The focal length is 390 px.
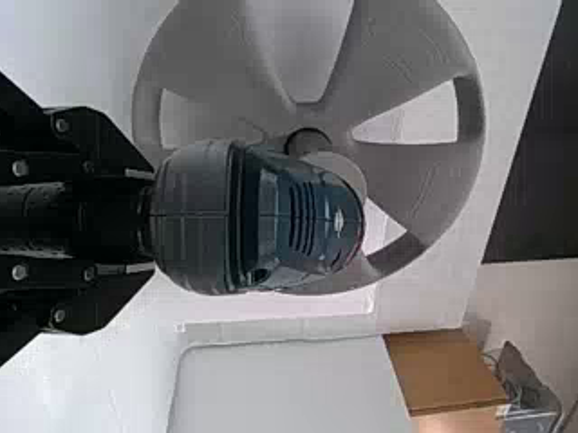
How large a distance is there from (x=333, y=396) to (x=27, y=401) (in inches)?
35.07

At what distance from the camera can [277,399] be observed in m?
1.124

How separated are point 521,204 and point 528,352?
2.651 feet

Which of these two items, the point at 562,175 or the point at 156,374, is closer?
the point at 156,374

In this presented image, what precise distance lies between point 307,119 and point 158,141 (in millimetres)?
126

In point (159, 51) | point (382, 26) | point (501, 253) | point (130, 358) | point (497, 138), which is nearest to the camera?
point (382, 26)

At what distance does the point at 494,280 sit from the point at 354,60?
1.348m

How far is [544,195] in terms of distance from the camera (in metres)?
1.203

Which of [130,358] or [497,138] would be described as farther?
[497,138]

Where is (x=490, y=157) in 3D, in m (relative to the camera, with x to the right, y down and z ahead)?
(0.564, -0.164, 1.060)

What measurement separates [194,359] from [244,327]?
0.182 meters

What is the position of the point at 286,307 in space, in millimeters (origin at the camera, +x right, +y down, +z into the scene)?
(-3, 114, 488)

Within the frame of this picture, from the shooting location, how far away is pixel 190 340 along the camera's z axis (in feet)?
4.060

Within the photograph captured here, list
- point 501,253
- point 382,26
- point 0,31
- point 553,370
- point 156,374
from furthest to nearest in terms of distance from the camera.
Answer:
point 553,370, point 501,253, point 156,374, point 0,31, point 382,26

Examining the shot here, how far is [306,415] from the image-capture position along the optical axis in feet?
3.571

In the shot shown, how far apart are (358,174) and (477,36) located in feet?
2.911

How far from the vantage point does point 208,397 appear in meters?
1.121

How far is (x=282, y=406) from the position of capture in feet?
3.636

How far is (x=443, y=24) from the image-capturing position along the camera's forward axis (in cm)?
26.7

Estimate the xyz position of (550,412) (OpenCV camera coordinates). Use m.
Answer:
(0.898, 0.676, 1.279)

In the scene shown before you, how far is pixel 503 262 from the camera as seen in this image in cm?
133.6

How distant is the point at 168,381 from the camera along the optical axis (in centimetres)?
106.0

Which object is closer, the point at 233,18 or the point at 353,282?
the point at 233,18
